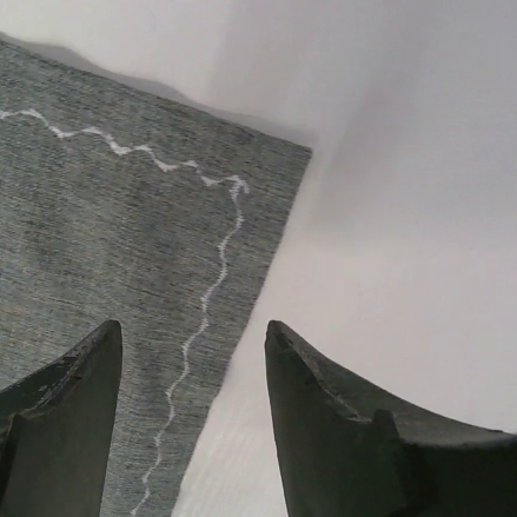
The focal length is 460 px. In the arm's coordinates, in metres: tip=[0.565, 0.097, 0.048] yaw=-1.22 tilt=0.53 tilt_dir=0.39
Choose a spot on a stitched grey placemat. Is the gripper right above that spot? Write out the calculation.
Stitched grey placemat: pixel (14, 199)
Spot straight below the gripper: (194, 290)
Error right in the image ≈ -0.066 m
Error up in the image ≈ 0.036 m
Image right, in the arm's axes = (cos(yaw), sin(yaw)) = (cos(-1.22), sin(-1.22)) = (0.344, -0.939)
Image up, in the arm's axes = (-sin(yaw), cos(yaw)) = (0.939, 0.344)
Move = error right * image right + error up * image up = -0.066 * (0.344, -0.939) + 0.036 * (0.939, 0.344) = (0.011, 0.074) m
Target = tip + move = (0.565, 0.097) + (0.011, 0.074) = (0.576, 0.171) m
Distance to move = sqrt(0.011^2 + 0.074^2) = 0.075 m
Lined up (within 0.02 m)? 0.075 >= 0.02, so no
